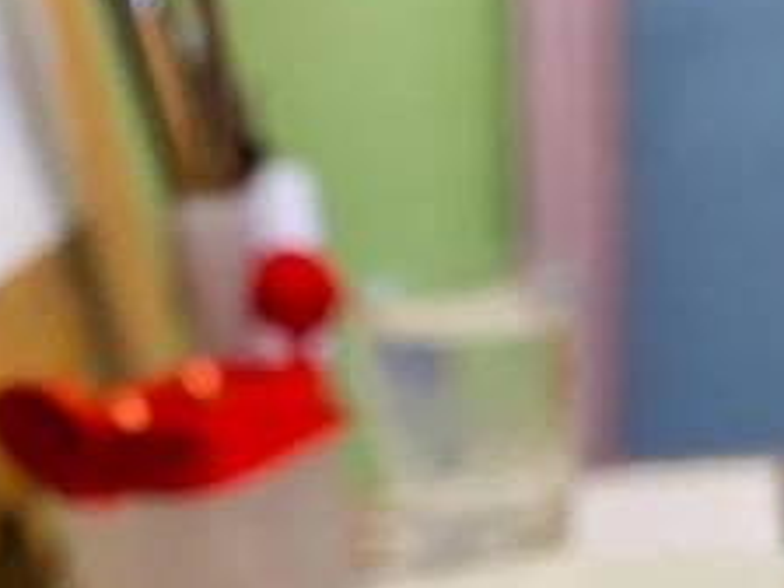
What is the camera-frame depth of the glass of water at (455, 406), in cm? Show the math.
Edges: (468, 288), (468, 561)
Physical size parallel to the image plane ≈ 12.5 cm
Apparent size = 561 - 288 = 273 px
Focal length ≈ 1920 px
Depth = focal length × physical size / apparent size = 1920 × 12.5 / 273 = 87.9 cm
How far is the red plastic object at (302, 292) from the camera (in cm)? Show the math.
Edges: (297, 248), (297, 348)
Physical size parallel to the image plane ≈ 4.5 cm
Apparent size = 348 - 248 = 100 px
Depth = focal length × physical size / apparent size = 1920 × 4.5 / 100 = 86.4 cm
